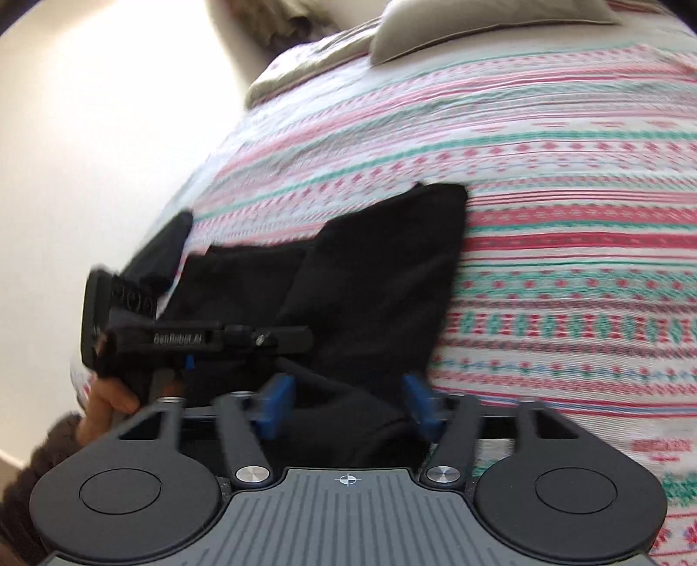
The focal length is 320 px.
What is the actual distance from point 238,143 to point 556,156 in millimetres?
902

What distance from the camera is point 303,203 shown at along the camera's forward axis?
41.6 centimetres

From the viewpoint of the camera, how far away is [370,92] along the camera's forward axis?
1.858ft

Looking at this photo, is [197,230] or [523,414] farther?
[197,230]

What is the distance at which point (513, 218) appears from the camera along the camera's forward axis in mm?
225

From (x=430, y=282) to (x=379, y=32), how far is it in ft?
2.698

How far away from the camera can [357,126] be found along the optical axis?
18.81 inches

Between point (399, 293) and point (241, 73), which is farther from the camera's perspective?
point (241, 73)

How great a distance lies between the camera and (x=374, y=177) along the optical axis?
13.99 inches

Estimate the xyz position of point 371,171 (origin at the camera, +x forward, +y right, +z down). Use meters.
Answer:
(0.368, 0.026, -0.155)

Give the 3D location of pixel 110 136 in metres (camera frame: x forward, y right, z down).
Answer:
(1.148, -1.209, -0.829)

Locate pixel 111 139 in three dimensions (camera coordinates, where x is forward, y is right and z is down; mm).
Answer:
(1157, -1203, -810)

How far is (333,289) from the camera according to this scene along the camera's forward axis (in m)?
0.252

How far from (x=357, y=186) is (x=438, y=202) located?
147 millimetres

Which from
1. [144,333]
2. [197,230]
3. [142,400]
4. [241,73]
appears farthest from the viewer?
[241,73]

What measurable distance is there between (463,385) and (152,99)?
1997mm

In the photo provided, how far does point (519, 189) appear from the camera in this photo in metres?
0.236

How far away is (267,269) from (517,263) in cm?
24.1

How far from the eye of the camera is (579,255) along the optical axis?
17.8 centimetres

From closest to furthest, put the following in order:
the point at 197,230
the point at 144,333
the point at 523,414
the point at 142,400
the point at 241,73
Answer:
1. the point at 523,414
2. the point at 144,333
3. the point at 142,400
4. the point at 197,230
5. the point at 241,73

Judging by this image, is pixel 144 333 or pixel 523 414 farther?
pixel 144 333

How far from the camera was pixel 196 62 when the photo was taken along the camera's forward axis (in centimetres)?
147.0

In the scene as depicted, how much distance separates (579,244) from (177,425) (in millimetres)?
242
